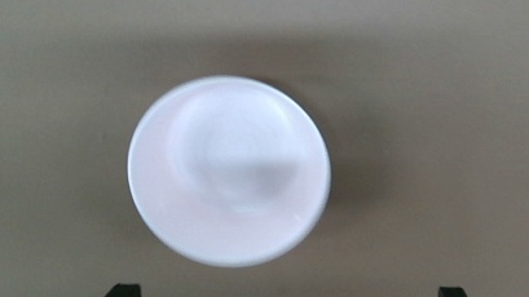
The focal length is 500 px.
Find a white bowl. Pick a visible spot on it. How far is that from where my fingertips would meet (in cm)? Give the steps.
Where the fingertips would meet: pixel (292, 295), depth ≈ 16.4 cm
White bowl: pixel (229, 165), depth ≈ 33.8 cm
Ahead = object depth − fingertip depth = 33.8 − 16.4 = 17.4 cm
Right of the fingertips ≈ -5.3 cm
Down from the fingertips ≈ -2.2 cm
Straight-line distance = √(ahead² + right² + down²) = √(17.4² + (-5.3)² + (-2.2)²) = 18.3 cm
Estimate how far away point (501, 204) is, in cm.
35.8
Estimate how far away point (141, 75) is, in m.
0.322
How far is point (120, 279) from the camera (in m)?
0.359
